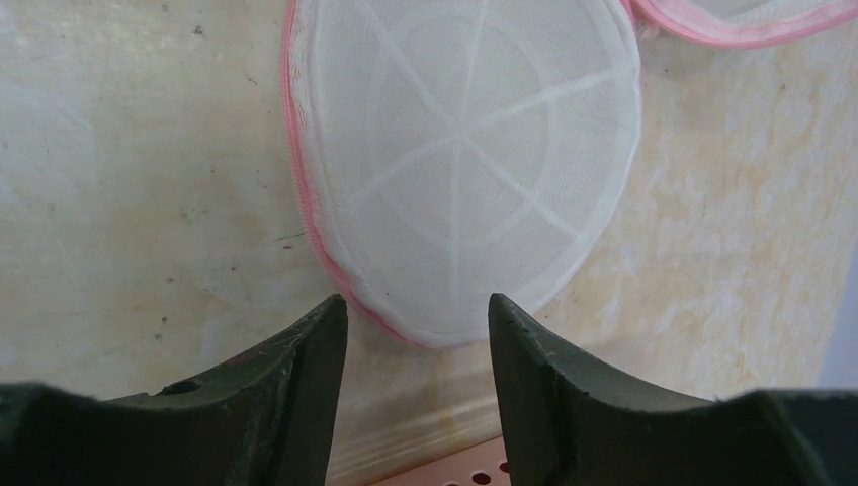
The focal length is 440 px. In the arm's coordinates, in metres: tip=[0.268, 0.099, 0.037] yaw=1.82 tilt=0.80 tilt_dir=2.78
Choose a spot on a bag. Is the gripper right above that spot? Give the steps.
Bag: pixel (462, 100)
Where the gripper would land: (388, 287)
Offset right in the image ≈ 0.033 m
Offset up in the image ≈ 0.070 m
Image right, in the arm's axes = (cos(yaw), sin(yaw)) = (cos(1.82), sin(1.82)) = (-0.247, 0.969)
Image up, in the arm's axes = (-sin(yaw), cos(yaw)) = (-0.969, -0.247)
Move = offset right × image right + offset up × image up = 0.033 × (-0.247, 0.969) + 0.070 × (-0.969, -0.247) = (-0.076, 0.015) m
Target = tip + move = (0.268, 0.099) + (-0.076, 0.015) = (0.192, 0.114) m
Length of the move = √((-0.076)² + 0.015²) = 0.077 m
Lined up (within 0.02 m)? 0.077 ≥ 0.02, so no
